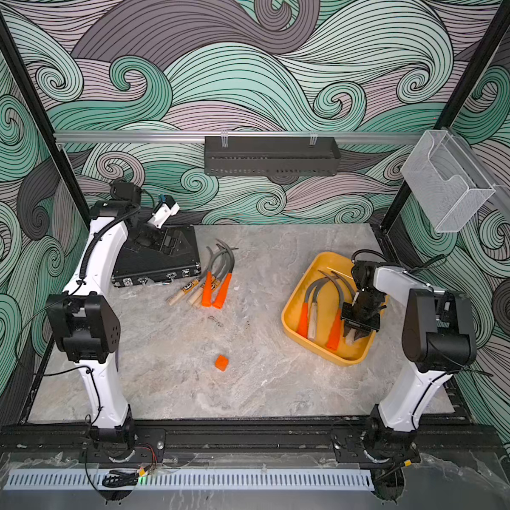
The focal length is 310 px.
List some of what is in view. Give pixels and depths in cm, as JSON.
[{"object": "small orange block", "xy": [220, 363], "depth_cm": 86.0}]
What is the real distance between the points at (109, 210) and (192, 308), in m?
0.474
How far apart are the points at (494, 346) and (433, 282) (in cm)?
26.1
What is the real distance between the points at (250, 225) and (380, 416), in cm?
79.4
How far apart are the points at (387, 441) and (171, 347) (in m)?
0.582
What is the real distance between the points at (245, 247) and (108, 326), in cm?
72.7
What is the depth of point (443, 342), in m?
0.512
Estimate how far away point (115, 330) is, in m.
0.557
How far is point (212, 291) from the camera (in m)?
1.023
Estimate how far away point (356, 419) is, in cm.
81.4
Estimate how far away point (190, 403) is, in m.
0.818
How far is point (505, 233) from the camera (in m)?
0.751
